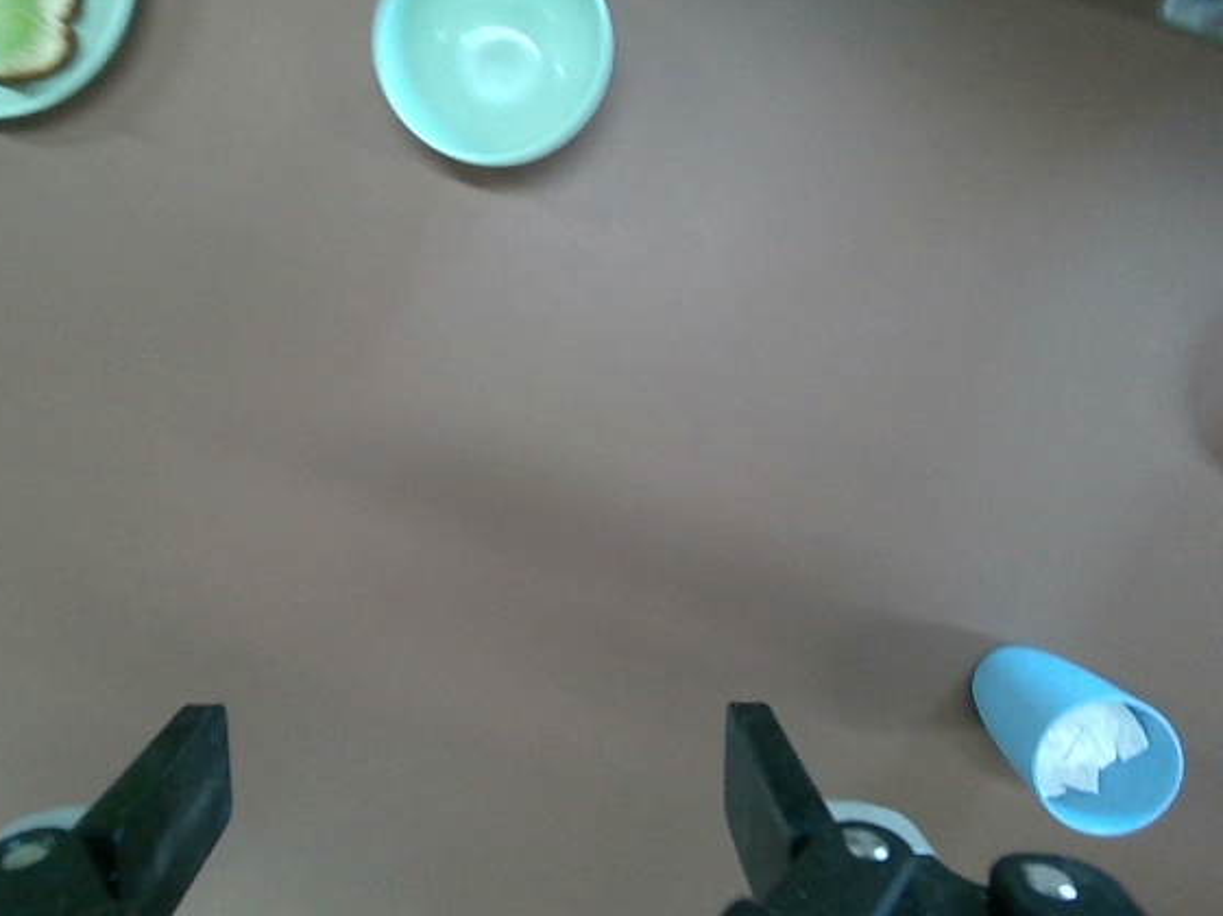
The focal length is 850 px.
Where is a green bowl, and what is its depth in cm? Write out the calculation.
Position in the image: (493, 27)
Edges: (373, 42), (611, 42)
Size in the image = 611 - 373 = 238 px
Actual size ≈ 13.8 cm
Depth = focal length × actual size / size in the image = 850 × 13.8 / 238 = 49.3 cm
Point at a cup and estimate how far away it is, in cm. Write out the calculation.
Position in the image: (1027, 688)
Edges: (1039, 796), (1106, 682)
Size in the image = √((1106 - 1039)² + (796 - 682)²) = 132 px
Actual size ≈ 7.6 cm
Depth = focal length × actual size / size in the image = 850 × 7.6 / 132 = 48.9 cm
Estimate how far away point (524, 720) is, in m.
0.581
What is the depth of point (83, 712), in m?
0.601
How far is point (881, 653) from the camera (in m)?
0.562
